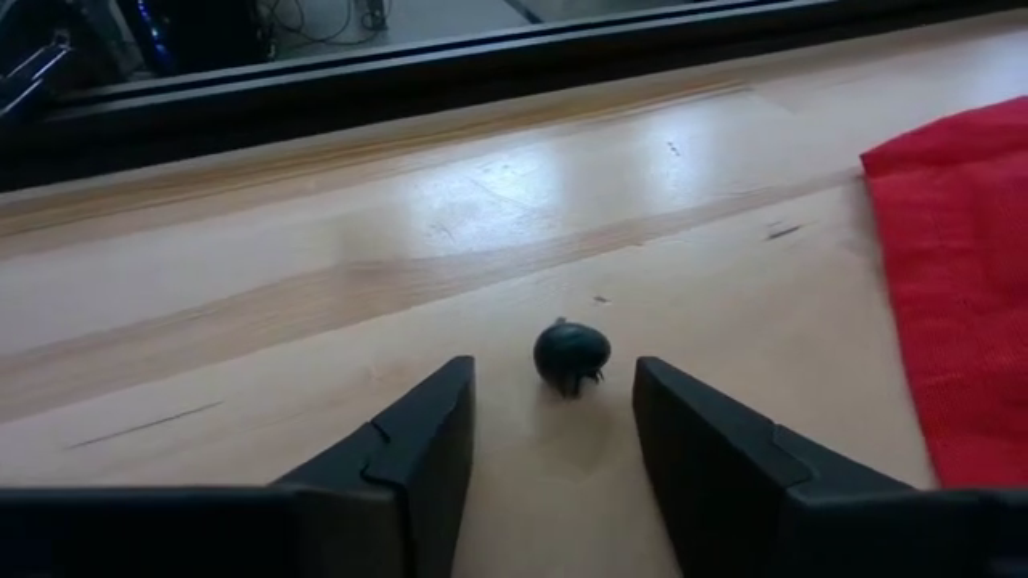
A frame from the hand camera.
**Question:** Distance of the small dark ball from the lens in mm? Number only.
**Answer:** 108

**Question:** How broad is the small dark ball in mm? Number only.
**Answer:** 16

